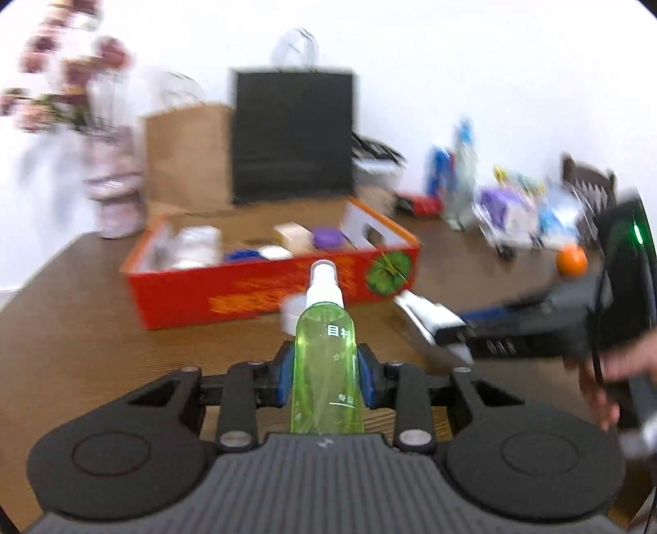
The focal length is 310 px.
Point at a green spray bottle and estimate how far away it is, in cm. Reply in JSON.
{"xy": [327, 399], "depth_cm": 11.7}
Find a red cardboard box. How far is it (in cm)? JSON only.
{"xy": [380, 256], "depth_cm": 33.6}
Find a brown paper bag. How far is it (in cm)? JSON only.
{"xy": [188, 141], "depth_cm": 55.7}
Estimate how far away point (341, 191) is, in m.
0.63
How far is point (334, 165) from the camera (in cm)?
60.3
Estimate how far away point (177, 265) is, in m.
0.41
